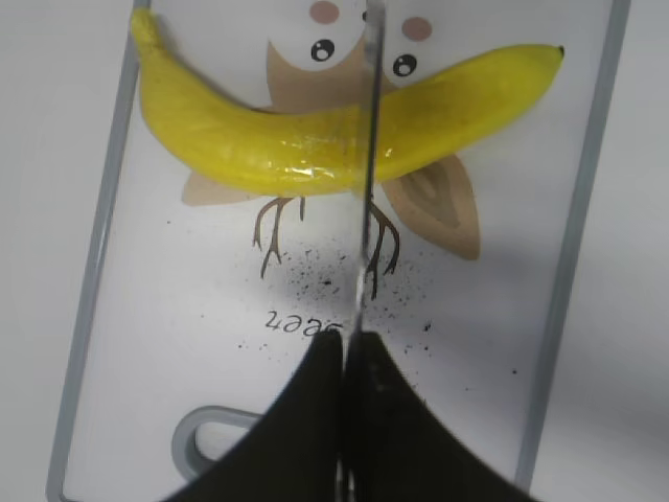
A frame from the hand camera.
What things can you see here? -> A banana, a knife and a cutting board with a cartoon animal
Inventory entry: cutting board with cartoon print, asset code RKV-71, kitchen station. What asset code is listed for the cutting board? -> RKV-71
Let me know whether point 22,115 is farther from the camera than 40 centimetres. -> no
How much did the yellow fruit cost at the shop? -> The photo can't tell me what it cost.
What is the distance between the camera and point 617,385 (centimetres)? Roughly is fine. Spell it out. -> twenty-five centimetres
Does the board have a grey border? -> Yes, it does.
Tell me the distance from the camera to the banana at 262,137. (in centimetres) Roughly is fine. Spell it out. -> twenty-one centimetres
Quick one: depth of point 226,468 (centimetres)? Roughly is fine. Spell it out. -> seven centimetres
